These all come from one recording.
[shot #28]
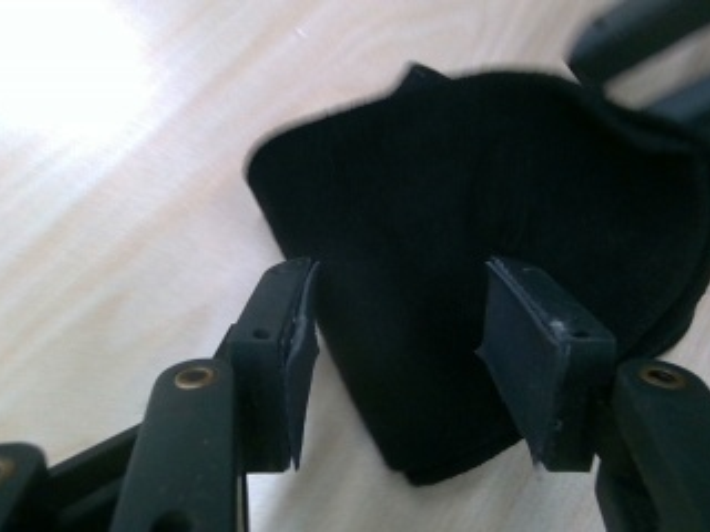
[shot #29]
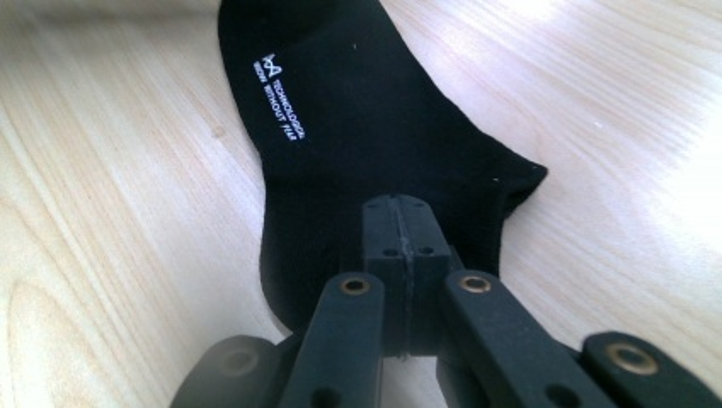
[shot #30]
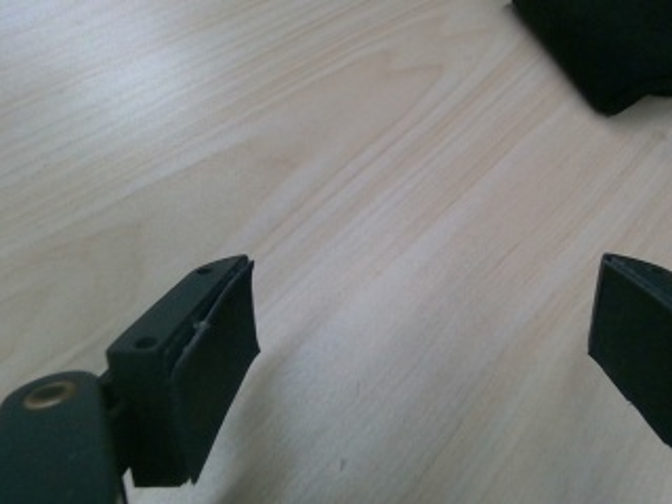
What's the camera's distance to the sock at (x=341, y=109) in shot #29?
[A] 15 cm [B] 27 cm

[A]

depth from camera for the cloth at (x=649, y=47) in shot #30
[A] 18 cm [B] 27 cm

[A]

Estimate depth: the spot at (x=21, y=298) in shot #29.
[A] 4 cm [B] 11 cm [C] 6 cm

[B]

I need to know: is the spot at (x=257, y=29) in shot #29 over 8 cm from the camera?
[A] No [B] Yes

[B]

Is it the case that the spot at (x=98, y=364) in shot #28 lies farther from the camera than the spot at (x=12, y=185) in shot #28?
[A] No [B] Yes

[A]

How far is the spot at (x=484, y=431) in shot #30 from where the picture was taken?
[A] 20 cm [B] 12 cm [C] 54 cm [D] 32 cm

[B]

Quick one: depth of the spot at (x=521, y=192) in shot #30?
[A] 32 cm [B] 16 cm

[B]

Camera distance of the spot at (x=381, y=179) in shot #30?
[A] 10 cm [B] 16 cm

[B]

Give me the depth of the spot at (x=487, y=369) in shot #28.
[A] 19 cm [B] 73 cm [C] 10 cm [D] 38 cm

[C]

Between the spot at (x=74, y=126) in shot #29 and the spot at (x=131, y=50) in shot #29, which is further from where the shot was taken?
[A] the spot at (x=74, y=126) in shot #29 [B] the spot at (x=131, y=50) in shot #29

[B]

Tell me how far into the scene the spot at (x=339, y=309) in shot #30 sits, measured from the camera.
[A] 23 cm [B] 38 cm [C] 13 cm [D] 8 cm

[C]

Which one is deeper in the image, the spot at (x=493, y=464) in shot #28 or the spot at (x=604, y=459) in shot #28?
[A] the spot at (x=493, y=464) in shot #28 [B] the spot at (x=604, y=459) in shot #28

[A]

